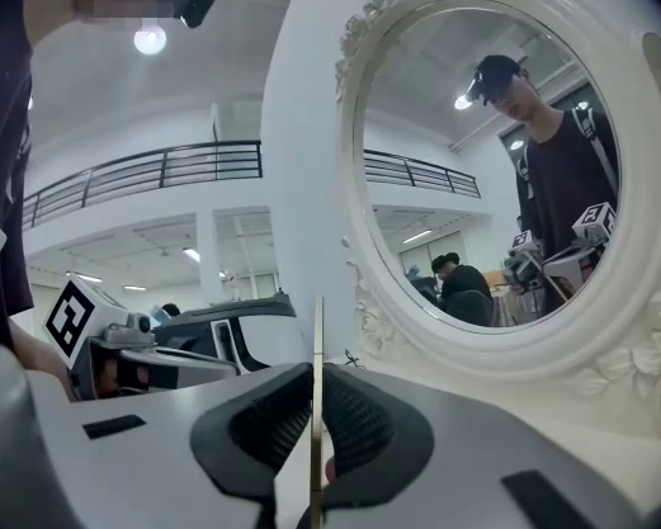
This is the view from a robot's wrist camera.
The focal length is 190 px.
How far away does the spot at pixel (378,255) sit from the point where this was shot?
43 cm

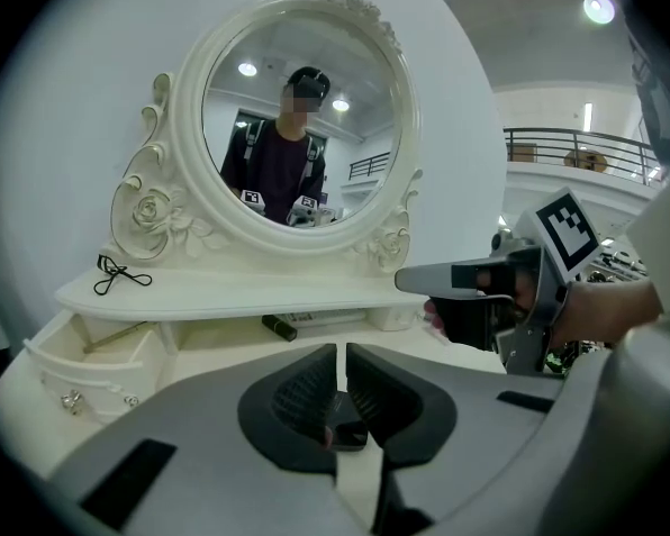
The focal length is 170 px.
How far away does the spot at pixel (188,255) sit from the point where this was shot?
24 cm

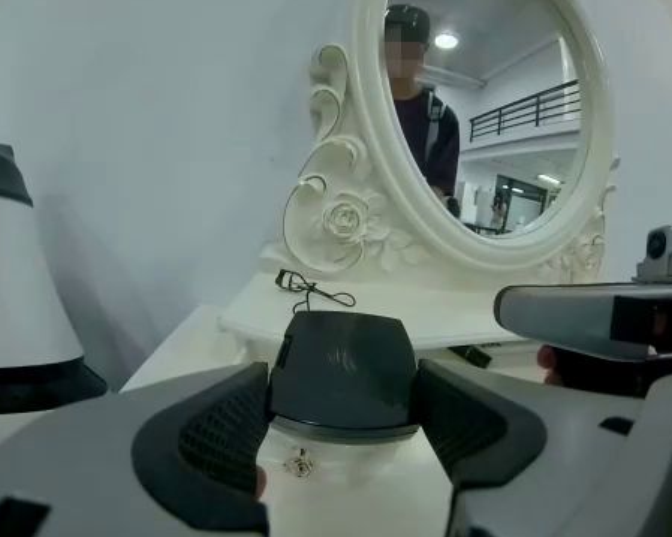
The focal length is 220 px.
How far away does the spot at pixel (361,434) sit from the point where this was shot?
7 cm

